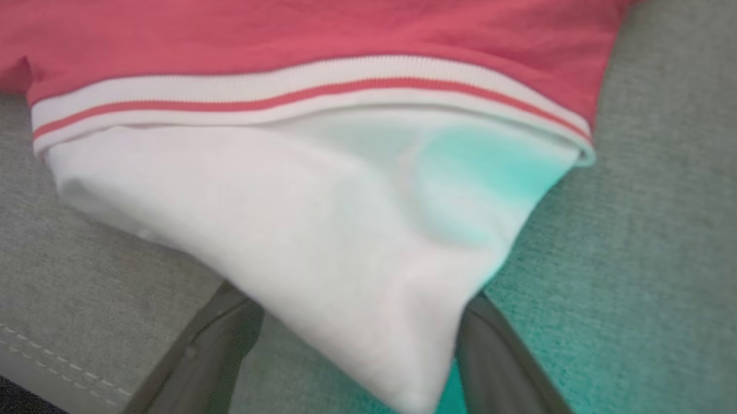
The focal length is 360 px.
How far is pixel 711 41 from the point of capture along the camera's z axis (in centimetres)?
11.0

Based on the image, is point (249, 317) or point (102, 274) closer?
point (249, 317)

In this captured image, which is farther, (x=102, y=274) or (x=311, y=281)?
(x=102, y=274)

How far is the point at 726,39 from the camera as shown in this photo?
0.110 m

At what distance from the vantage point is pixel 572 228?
0.318 feet

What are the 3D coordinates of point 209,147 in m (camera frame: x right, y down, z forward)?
(-0.043, -0.016, 0.095)

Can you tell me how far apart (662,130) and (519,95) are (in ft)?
0.145

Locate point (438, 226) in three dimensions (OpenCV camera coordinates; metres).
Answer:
(0.018, 0.005, 0.093)

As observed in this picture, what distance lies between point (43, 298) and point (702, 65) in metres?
0.217

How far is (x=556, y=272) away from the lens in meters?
0.095

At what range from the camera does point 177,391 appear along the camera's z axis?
0.058m

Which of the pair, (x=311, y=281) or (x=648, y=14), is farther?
(x=648, y=14)

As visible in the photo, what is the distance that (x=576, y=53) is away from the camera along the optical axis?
0.104 m

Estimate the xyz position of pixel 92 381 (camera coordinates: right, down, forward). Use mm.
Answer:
(-90, 57, 107)

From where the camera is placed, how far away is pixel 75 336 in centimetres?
10.7

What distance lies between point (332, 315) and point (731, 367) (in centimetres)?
9.6

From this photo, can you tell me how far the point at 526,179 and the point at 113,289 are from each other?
12.6 cm

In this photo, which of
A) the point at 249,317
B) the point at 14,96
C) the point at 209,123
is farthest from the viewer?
the point at 14,96

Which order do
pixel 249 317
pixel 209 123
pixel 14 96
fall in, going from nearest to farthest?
pixel 249 317, pixel 209 123, pixel 14 96

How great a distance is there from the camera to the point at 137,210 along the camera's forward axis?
0.084 meters

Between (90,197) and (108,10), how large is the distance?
84mm

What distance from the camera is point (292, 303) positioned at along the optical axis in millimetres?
80

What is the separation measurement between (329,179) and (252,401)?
68 mm
